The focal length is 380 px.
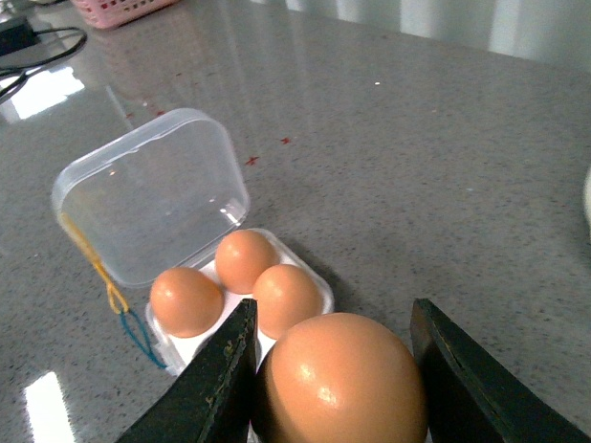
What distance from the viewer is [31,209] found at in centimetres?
42.9

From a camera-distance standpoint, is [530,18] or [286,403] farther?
[530,18]

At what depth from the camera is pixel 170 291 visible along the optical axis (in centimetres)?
22.6

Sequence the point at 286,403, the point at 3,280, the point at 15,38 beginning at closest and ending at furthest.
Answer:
the point at 286,403 → the point at 3,280 → the point at 15,38

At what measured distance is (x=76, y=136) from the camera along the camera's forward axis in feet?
1.747

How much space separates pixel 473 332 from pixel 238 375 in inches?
7.61

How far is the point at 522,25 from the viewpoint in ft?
1.405

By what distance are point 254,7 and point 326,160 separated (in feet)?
1.967

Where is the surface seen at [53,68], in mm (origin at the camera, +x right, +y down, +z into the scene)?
(-495, -313, 774)

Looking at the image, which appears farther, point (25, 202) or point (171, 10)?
point (171, 10)

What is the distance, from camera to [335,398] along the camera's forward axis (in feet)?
0.239

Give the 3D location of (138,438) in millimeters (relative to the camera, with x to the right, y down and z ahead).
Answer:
(-23, 32, 56)

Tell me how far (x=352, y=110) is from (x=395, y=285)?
24.5cm

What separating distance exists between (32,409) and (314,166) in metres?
0.293

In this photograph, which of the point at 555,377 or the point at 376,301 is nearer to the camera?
the point at 555,377

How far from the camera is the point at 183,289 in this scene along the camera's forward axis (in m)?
0.228

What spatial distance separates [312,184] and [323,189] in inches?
0.60

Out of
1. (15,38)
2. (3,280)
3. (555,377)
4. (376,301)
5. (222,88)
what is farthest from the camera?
(15,38)

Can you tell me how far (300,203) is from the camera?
34.4 cm

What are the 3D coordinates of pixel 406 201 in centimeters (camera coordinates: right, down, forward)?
(9.2, -1.7, 31.4)

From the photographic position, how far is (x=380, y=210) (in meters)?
0.314

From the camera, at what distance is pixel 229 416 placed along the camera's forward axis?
0.070m

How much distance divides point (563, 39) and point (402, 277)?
0.343 m
